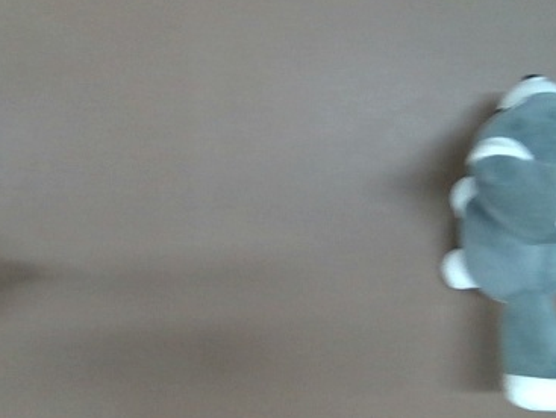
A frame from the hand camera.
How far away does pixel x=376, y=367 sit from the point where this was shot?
Roughly 60 centimeters.
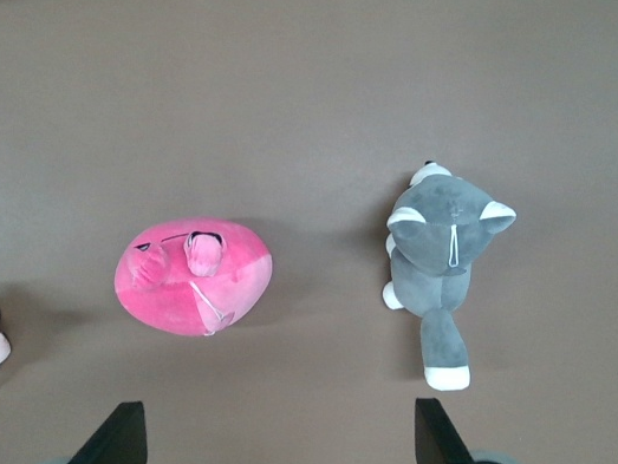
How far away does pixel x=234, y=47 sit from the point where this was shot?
Roughly 64 centimeters.
